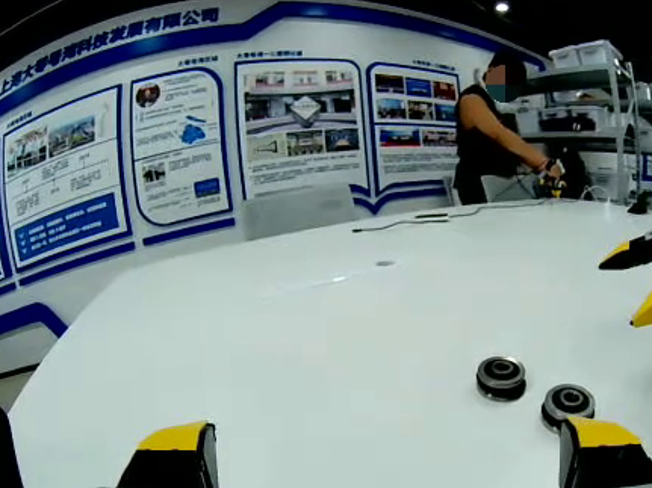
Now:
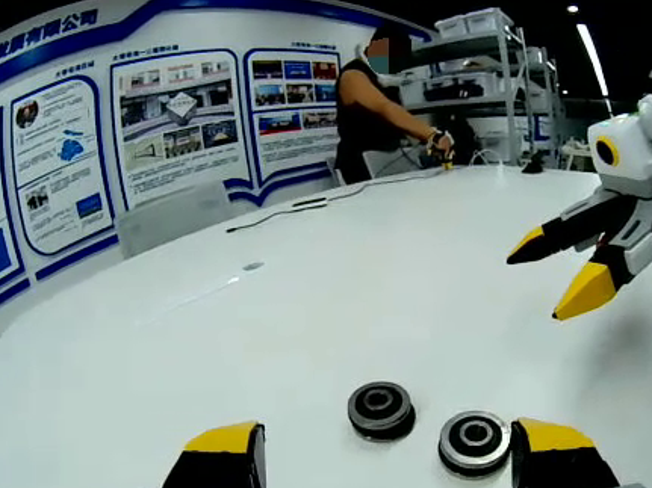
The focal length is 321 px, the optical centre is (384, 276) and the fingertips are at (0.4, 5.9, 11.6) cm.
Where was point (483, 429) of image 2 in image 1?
[576, 395]
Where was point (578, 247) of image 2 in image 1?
out of view
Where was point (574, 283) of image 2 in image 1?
[648, 299]
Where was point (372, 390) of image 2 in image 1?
[498, 361]
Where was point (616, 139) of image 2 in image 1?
out of view
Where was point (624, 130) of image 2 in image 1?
out of view
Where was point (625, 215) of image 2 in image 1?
out of view
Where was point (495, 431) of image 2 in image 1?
[584, 398]
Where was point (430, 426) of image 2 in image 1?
[537, 393]
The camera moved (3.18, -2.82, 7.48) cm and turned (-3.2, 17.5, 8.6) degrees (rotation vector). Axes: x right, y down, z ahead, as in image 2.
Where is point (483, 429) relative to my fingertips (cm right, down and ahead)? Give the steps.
In image 1: (576, 395)
Lens distortion: significant, but it mostly cancels in the depth
Corrected for the turn = (576, 395) rotated by (3.2, -17.5, -8.6) degrees = (470, 343)
Shift in y = 343 - 429 = -86 px
Pixels from centre = 343 - 276 = 67 px
Depth = (focal length * move down - pixels from centre * move ahead) / shift = (321 * (-2.82) - 67 * 7.48) / (-86) = (-905.22 - 501.16) / (-86) = -1406.38 / (-86) = 16.4 cm
Right of the camera ~ 5.7 cm
Down from the camera ~ 8.8 cm
From the fingertips = (right, down, depth) - fingertips = (5.7, 8.8, 16.4) - (0.4, 5.9, 11.6) = (5.3, 2.9, 4.8) cm
Between the fingers? no
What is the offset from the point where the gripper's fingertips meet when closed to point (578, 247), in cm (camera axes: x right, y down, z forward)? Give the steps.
In image 1: out of view, so can't triangulate
Estimated depth ~ 26.4 cm
Right of the camera ~ 18.4 cm
Down from the camera ~ -2.8 cm
From the fingertips = (right, down, depth) - fingertips = (18.4, -2.8, 26.4) - (0.4, 5.9, 11.6) = (18.0, -8.7, 14.8) cm
Between the fingers? no
